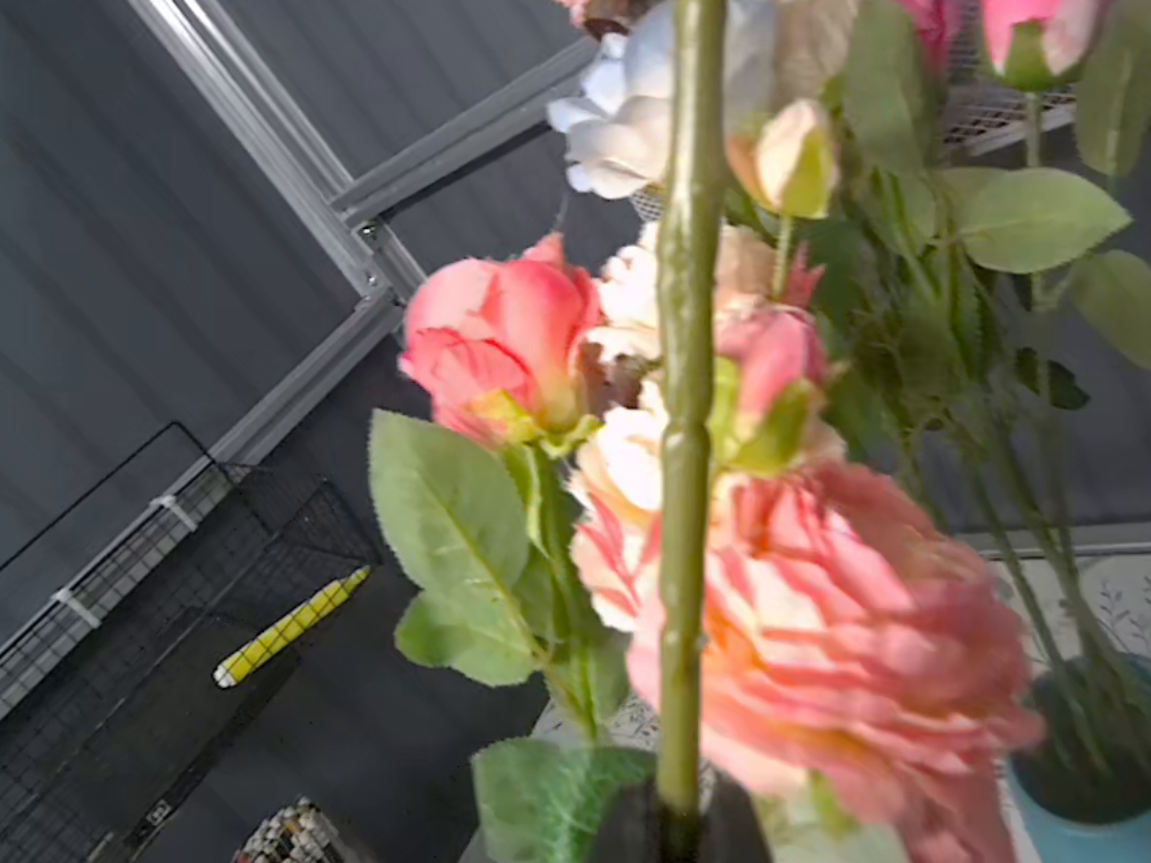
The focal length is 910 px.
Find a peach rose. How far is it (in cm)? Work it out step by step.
Position in the image: (502, 324)
Edge pixels: (408, 377), (598, 319)
Size in the image = √((598 − 408)² + (377 − 319)²) = 199 px
Real size ≈ 6.3 cm
Depth = focal length × real size / size in the image = 910 × 6.3 / 199 = 28.8 cm
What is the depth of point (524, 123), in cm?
69.3
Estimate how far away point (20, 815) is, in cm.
62.3
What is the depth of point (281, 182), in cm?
85.8
